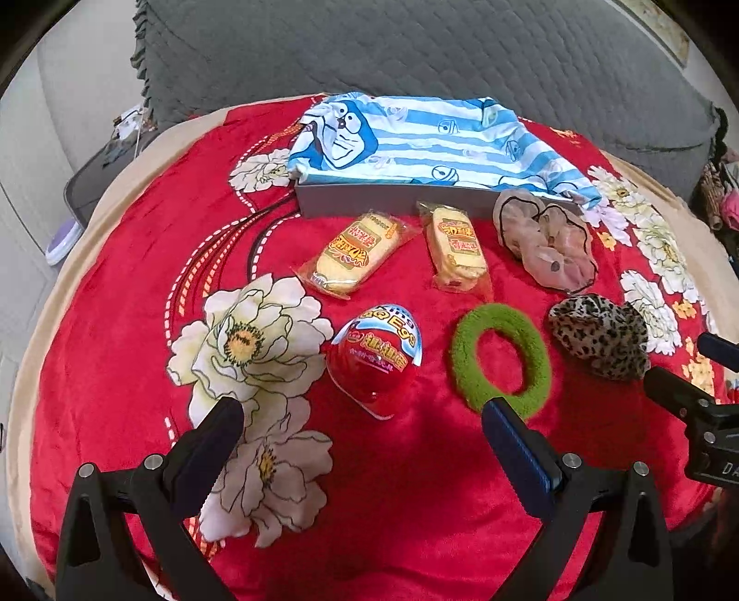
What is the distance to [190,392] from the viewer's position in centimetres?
16.0

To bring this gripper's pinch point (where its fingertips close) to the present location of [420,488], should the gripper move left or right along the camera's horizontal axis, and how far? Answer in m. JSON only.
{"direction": "right", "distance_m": 0.032}

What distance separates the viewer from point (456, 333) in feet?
0.597

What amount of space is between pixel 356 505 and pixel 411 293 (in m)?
0.151

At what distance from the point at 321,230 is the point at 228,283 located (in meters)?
0.095

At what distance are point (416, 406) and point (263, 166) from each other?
30.5cm

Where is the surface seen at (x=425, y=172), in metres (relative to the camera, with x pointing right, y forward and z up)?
(0.071, 0.303, 0.172)

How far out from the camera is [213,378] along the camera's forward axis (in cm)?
16.8

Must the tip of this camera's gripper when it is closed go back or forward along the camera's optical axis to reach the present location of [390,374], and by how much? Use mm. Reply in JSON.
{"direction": "forward", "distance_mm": 23}

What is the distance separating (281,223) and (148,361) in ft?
0.550

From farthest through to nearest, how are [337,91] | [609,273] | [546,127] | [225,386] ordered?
[337,91] → [546,127] → [609,273] → [225,386]

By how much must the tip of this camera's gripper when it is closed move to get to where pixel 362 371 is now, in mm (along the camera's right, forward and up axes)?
(-2, 23, 5)

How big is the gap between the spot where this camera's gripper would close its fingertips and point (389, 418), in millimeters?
45

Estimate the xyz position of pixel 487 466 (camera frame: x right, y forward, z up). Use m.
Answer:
(0.072, 0.142, -0.089)

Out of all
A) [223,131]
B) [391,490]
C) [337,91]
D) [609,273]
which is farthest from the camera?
[337,91]

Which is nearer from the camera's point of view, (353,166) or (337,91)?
(353,166)

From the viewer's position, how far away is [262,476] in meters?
0.134

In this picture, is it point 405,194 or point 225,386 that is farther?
point 405,194

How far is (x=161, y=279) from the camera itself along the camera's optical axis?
0.205m

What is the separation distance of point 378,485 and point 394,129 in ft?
1.447

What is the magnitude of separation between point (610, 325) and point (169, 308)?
324mm

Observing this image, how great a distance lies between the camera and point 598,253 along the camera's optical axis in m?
0.232

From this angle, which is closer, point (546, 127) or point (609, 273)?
point (609, 273)

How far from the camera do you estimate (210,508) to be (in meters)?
0.122

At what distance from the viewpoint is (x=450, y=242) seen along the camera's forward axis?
0.214m

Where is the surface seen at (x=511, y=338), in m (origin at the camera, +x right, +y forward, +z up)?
(0.103, 0.184, -0.015)

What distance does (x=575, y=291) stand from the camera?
200 mm
